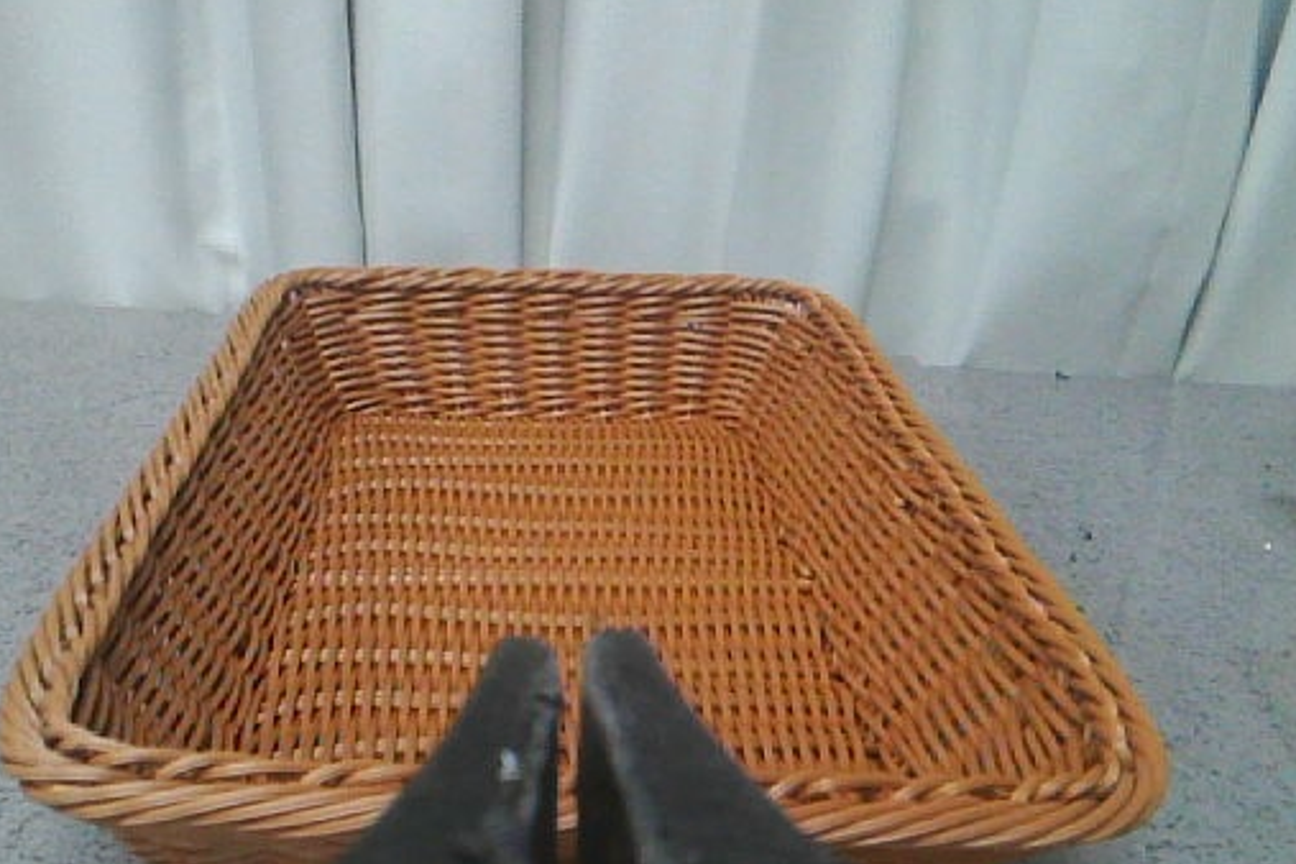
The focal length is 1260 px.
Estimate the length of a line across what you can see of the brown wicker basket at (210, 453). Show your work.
Real span: about 24.5 cm
Edge pixels: (46, 611), (1042, 568)
Apparent span = sqrt((1042 - 46)^2 + (611 - 568)^2) = 997 px
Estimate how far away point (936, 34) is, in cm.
62.6
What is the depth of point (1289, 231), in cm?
63.0
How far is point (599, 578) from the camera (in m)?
0.417
